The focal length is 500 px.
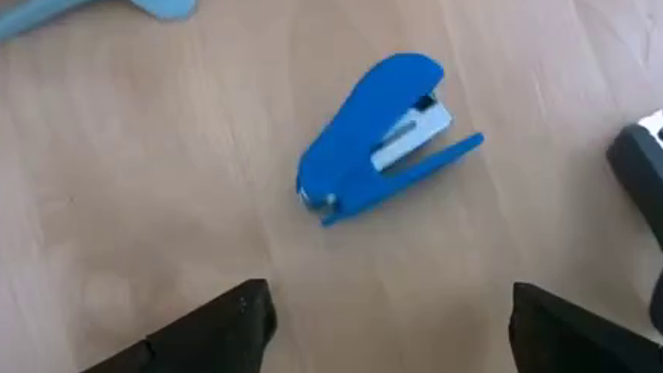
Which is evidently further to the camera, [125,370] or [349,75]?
[349,75]

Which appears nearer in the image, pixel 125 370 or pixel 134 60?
pixel 125 370

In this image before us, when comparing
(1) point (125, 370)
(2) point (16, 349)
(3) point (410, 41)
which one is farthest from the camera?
(3) point (410, 41)

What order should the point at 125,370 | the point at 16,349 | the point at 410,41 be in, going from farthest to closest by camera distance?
the point at 410,41
the point at 16,349
the point at 125,370

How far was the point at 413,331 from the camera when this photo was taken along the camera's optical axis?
0.106 m

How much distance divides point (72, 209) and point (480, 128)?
0.306 ft

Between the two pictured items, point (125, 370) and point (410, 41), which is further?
point (410, 41)

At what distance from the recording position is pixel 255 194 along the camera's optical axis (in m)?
0.110

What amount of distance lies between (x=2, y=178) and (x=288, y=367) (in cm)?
7.4

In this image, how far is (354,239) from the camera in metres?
0.109

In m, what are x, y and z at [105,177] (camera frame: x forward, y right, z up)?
(0.108, -0.049, 0.002)

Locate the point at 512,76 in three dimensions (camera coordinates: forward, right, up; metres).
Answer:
(0.120, 0.044, 0.026)

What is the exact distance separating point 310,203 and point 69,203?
0.052 m

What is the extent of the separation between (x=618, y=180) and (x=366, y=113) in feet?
0.209

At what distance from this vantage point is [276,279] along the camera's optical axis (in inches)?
4.18

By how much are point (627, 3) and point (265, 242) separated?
109 millimetres

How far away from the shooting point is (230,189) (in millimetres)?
110

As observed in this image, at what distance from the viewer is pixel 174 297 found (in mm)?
104

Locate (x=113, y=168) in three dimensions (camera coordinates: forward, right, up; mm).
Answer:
(109, -48, 4)

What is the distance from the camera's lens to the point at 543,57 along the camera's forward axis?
12.2 cm

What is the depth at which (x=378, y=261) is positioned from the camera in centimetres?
10.9

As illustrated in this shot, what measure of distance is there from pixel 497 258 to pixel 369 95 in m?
0.047

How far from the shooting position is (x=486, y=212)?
11.3 centimetres
